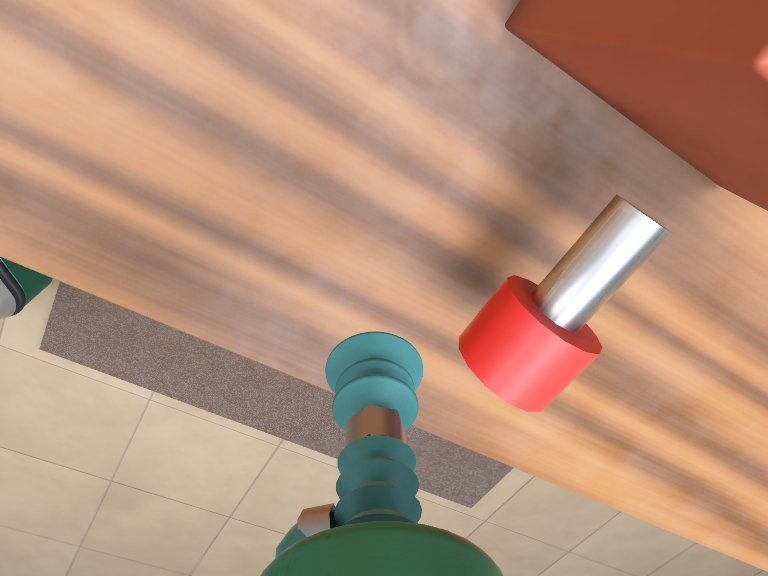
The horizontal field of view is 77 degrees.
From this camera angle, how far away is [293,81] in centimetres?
22.8

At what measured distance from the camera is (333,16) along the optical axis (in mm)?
215

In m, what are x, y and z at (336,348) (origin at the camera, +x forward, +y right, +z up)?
(0.118, -0.012, -0.015)

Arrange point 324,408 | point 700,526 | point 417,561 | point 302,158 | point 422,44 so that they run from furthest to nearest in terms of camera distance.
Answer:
point 324,408 > point 700,526 > point 302,158 > point 422,44 > point 417,561

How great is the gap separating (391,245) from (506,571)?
2.028 meters

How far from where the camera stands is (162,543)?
1.720 m

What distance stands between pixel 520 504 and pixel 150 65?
1785 millimetres

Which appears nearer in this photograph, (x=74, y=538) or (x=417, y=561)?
(x=417, y=561)

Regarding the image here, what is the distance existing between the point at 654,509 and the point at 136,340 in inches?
47.94

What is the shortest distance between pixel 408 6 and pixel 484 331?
148 millimetres

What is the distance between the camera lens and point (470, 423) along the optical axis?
0.347 metres

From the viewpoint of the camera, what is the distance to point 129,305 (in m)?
0.287

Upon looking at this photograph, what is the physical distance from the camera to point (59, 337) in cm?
124.1

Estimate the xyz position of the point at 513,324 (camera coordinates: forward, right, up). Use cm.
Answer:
(20.3, 5.5, -1.5)

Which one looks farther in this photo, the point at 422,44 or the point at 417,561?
the point at 422,44

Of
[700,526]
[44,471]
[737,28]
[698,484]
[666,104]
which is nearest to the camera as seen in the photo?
[737,28]

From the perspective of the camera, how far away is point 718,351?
0.321 metres

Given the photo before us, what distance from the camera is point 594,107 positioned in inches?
9.40

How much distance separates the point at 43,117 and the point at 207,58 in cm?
8.7

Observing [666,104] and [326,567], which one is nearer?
[326,567]

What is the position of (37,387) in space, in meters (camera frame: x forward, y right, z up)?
(1.340, -0.964, -0.277)

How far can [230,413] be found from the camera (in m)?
1.395

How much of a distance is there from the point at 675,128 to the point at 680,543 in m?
2.195
